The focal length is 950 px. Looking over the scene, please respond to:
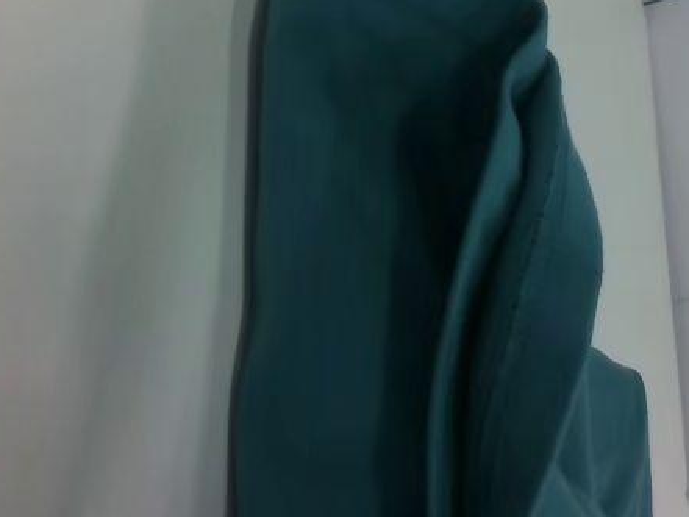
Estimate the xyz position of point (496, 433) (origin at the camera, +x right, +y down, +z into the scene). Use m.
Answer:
(0.031, 0.036, 0.199)

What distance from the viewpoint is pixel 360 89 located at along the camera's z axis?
0.247m

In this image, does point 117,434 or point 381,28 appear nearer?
point 117,434

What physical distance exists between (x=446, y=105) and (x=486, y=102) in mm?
11

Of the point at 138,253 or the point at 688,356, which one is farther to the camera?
the point at 688,356

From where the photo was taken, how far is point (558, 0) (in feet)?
2.190

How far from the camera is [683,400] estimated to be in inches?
34.83

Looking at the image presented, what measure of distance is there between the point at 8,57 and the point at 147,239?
4.8cm

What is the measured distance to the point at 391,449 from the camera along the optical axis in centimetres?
21.0

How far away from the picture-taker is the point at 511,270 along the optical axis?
212 millimetres

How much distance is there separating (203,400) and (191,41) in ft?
0.283

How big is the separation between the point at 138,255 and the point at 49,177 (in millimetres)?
28

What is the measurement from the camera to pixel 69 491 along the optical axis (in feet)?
0.553

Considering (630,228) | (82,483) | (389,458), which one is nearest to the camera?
(82,483)

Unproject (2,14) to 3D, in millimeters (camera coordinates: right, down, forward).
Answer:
(-63, -45, 171)

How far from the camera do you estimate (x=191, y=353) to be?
0.682ft

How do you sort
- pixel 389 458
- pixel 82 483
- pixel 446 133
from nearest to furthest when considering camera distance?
pixel 82 483, pixel 389 458, pixel 446 133

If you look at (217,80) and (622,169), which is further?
(622,169)

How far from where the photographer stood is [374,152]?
24.2 centimetres

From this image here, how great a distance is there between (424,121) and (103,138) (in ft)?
0.297

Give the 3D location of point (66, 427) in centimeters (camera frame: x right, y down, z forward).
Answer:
(-5.0, 3.0, 17.0)

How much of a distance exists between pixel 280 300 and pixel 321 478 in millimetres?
42

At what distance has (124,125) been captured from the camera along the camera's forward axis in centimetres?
19.9
